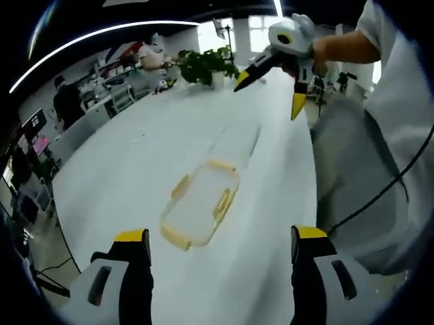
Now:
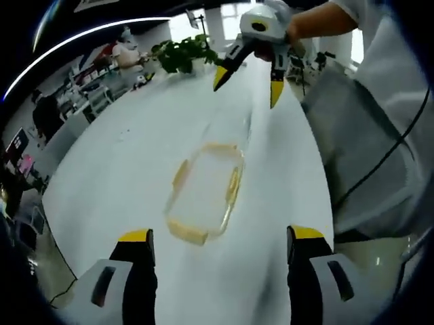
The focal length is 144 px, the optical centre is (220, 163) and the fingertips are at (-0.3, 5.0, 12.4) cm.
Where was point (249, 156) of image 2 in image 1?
[246, 178]
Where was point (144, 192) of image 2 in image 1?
[147, 196]
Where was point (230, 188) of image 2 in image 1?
[218, 208]
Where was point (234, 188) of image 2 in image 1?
[223, 208]
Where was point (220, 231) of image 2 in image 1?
[204, 242]
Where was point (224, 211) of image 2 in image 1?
[210, 226]
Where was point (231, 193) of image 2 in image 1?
[219, 213]
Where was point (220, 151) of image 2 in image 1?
[220, 169]
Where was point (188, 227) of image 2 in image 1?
[176, 234]
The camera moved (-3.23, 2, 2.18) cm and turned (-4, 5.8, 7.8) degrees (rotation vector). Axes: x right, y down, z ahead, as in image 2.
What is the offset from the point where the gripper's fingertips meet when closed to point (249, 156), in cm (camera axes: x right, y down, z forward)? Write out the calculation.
Match in image 1: (246, 178)
Lens distortion: small
Without the rotation = (246, 178) rotated by (4, -5.8, -7.8) degrees = (232, 165)
Shift in x = 232 − 249 = -17 px
Pixels from centre = 232 − 220 = 12 px
Depth = (focal length × move right − pixels from centre × move ahead) / shift = (144 × (-3.23) − 12 × 2.18) / (-17) = (-465.12 − 26.16) / (-17) = -491.28 / (-17) = 28.9 cm
Right of the camera ≈ 6.0 cm
Down from the camera ≈ -1.4 cm
From the fingertips = (right, down, depth) − fingertips = (6.0, -1.4, 28.9) − (-0.3, 5.0, 12.4) = (6.3, -6.4, 16.5) cm
Would the fingertips close on that exact spot? no
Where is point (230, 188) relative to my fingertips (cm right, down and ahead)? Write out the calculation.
Match in image 1: (218, 208)
Lens distortion: small
Without the rotation = (218, 208) rotated by (4, -5.8, -7.8) degrees = (209, 198)
Shift in x = 209 − 230 = -21 px
Pixels from centre = 209 − 220 = -11 px
Depth = (focal length × move right − pixels from centre × move ahead) / shift = (144 × (-3.23) − (-11) × 2.18) / (-21) = (-465.12 − (-23.98)) / (-21) = -441.14 / (-21) = 21.0 cm
Right of the camera ≈ 1.5 cm
Down from the camera ≈ 3.8 cm
From the fingertips = (right, down, depth) − fingertips = (1.5, 3.8, 21.0) − (-0.3, 5.0, 12.4) = (1.8, -1.2, 8.6) cm
Would the fingertips close on that exact spot? no
